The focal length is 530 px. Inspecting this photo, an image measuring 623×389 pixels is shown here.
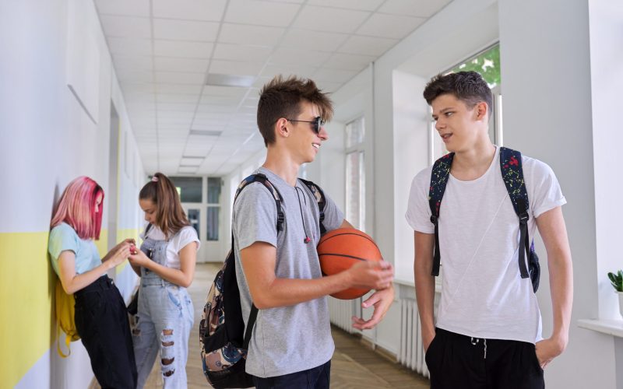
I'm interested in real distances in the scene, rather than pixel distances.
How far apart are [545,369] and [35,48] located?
10.9 ft

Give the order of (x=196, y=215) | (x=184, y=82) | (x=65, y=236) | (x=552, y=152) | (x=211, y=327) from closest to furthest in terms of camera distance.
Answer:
(x=211, y=327) → (x=65, y=236) → (x=552, y=152) → (x=184, y=82) → (x=196, y=215)

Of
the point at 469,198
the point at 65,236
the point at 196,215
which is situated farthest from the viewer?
the point at 196,215

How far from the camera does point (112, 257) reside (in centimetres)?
290

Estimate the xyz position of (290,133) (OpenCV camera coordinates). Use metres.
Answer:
(-0.07, -0.20, 1.76)

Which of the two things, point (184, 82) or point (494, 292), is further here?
point (184, 82)

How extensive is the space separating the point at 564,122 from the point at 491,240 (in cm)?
170

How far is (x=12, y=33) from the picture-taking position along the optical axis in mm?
2037

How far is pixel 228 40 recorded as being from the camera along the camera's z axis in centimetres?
543

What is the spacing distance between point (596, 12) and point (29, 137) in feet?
10.2

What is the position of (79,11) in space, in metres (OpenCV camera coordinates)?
(-1.58, -1.24, 3.59)

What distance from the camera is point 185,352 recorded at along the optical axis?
11.0ft

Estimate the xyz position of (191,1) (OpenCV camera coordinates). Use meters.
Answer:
(-1.01, -1.62, 4.46)

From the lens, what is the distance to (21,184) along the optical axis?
2.22 m

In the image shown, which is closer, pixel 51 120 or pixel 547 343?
pixel 547 343

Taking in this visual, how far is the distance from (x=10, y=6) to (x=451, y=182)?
1810 millimetres

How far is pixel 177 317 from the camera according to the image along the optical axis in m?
3.27

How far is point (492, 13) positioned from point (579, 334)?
8.06ft

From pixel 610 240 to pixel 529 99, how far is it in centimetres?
105

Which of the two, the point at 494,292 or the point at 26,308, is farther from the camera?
the point at 26,308

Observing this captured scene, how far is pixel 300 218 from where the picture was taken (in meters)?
1.69

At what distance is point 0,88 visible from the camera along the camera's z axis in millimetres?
1896

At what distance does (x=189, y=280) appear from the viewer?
10.8 feet
